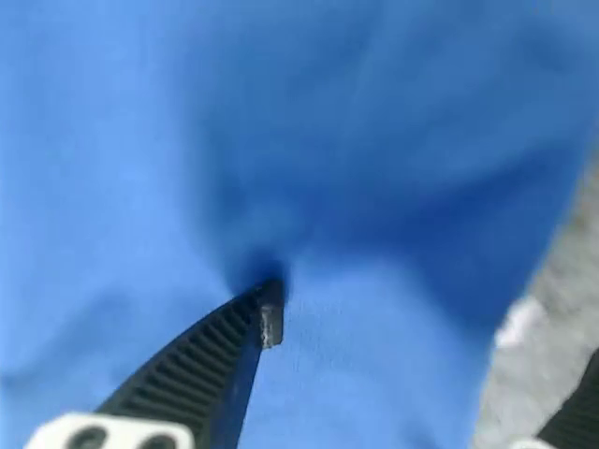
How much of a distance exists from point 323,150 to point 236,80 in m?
0.03

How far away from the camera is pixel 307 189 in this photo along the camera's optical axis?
4.83 inches

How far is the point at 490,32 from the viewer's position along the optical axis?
0.10m

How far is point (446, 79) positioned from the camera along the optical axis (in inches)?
4.14

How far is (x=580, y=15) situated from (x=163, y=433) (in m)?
0.13

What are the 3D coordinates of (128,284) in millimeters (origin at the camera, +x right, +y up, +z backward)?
(-60, -20, -140)

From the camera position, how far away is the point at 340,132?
11.5 cm

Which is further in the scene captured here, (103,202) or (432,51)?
(103,202)

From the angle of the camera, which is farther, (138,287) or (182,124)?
(138,287)

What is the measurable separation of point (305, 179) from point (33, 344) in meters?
0.11

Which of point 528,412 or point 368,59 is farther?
point 528,412

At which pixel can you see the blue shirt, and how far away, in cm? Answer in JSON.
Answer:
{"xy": [310, 140], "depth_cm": 11.7}

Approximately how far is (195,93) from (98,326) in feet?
0.29

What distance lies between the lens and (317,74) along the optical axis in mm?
109

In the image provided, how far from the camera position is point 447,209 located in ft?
0.38

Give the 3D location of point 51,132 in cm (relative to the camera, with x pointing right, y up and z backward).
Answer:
(-7.3, 2.6, -12.0)

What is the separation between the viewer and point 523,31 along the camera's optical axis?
0.323 ft

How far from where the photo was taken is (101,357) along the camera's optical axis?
15.0 centimetres
